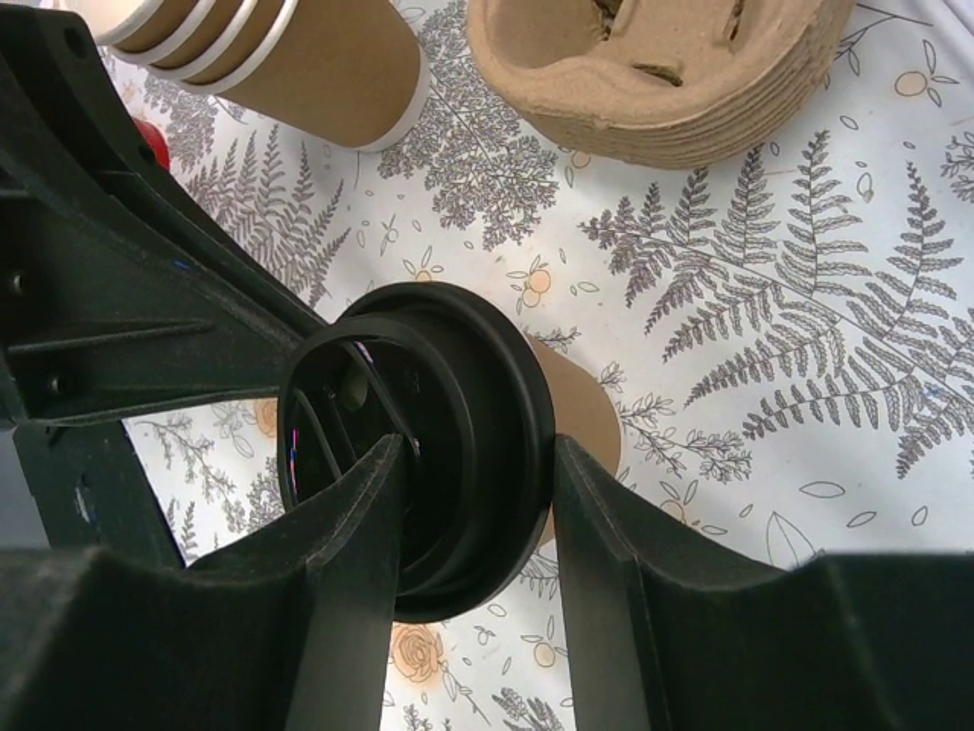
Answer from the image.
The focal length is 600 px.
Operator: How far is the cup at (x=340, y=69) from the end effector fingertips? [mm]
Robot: 179 millimeters in a straight line.
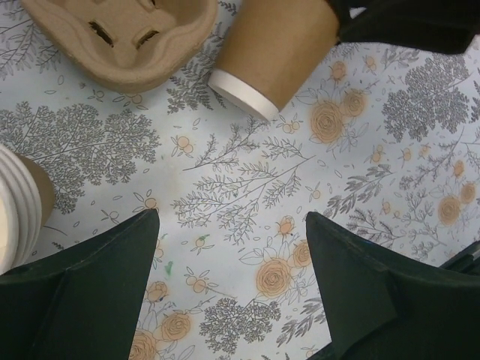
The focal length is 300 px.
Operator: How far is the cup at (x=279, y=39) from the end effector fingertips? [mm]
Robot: 131 millimeters in a straight line.
